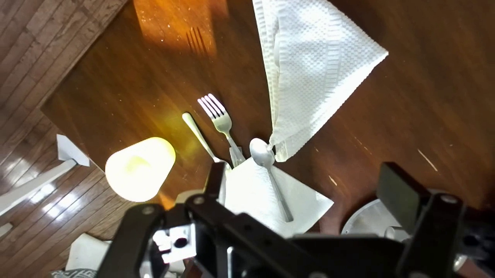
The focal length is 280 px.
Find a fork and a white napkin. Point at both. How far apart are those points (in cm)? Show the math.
Fork: at (214, 108), depth ≈ 41.7 cm
White napkin: at (322, 55), depth ≈ 34.6 cm
Difference in the image plane ≈ 15.2 cm
Depth difference = 41.7 - 34.6 = 7.1 cm
Distance = √(difference in the image plane² + depth difference²) = √(15.2² + 7.1²) = 16.8 cm
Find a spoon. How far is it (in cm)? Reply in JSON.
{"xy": [262, 153], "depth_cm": 42.9}
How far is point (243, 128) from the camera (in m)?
0.427
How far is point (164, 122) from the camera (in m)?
0.442
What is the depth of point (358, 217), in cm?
44.7
